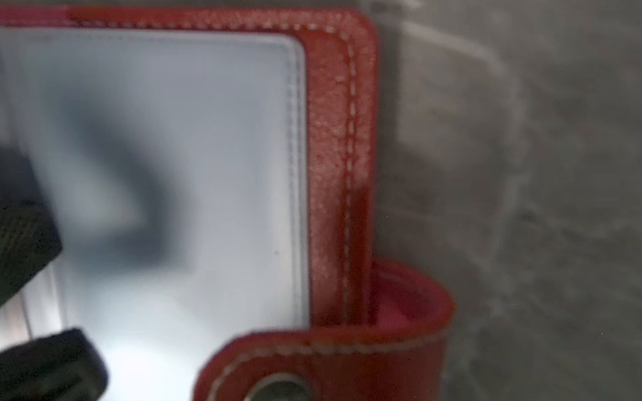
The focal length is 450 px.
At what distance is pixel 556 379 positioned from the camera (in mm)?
85

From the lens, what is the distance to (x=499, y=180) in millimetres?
74

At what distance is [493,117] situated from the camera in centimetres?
7.0

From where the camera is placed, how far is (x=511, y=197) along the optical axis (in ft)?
0.244

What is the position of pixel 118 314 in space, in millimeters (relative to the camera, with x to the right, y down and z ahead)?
(-47, 24, 105)

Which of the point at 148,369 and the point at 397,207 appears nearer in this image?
the point at 397,207

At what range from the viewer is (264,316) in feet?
0.310

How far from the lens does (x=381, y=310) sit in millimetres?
88

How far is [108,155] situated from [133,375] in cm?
5.2

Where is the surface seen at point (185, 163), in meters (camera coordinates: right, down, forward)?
(-0.026, -0.007, 0.087)

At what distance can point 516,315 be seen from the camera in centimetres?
8.2

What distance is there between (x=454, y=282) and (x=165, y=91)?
6.2 centimetres

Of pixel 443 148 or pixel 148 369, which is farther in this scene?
pixel 148 369

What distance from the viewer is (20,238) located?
0.095 metres

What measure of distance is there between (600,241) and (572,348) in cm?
2.0

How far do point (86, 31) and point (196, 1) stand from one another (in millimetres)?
24

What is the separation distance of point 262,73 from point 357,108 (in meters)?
0.017

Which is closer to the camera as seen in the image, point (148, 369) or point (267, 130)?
point (267, 130)

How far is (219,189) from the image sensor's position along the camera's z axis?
0.285 feet

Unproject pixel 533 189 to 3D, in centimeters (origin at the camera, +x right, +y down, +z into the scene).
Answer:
(3.4, -0.2, 7.3)
